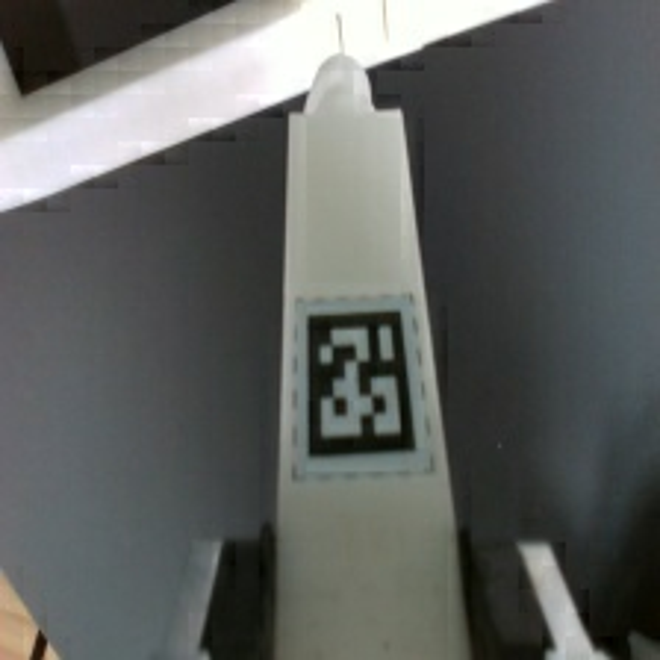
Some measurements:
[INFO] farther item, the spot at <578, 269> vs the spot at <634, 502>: spot at <634, 502>
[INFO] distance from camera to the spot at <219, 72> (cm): 20.9
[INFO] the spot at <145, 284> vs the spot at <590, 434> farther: spot at <590, 434>
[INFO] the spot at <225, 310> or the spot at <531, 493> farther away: spot at <531, 493>
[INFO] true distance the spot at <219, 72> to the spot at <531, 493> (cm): 29.0
